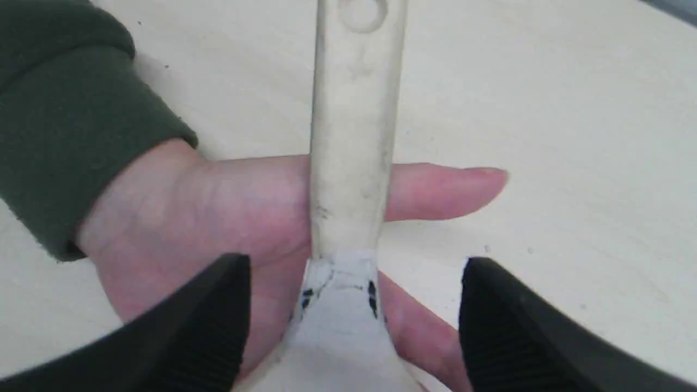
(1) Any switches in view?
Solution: Nope.
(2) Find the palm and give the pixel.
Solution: 218,206
